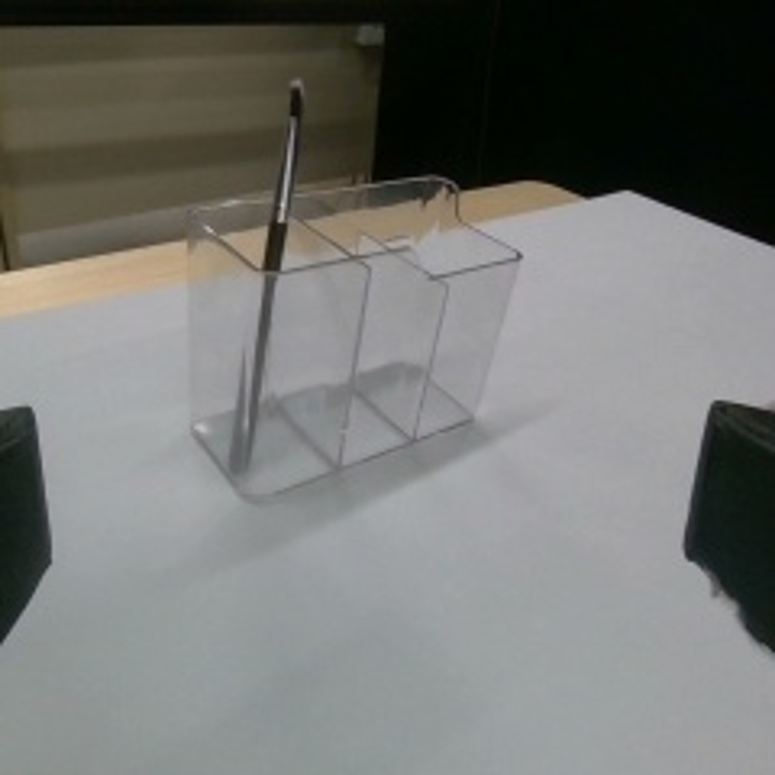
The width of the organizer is 13.3 centimetres.
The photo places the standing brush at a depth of 22.2 centimetres.
